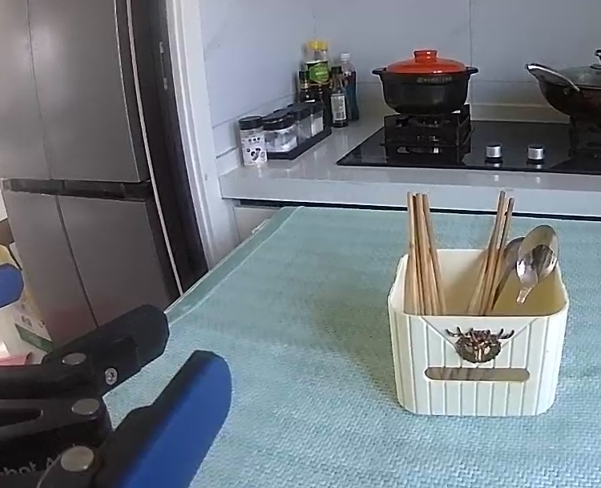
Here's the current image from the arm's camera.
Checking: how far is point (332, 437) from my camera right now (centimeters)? 45.8
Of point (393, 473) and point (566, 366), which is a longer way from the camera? point (566, 366)
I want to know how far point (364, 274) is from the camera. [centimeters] 73.0
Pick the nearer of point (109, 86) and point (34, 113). point (109, 86)
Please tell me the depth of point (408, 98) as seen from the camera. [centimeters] 106.2
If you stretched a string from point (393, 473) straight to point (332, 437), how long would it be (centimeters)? 7.7
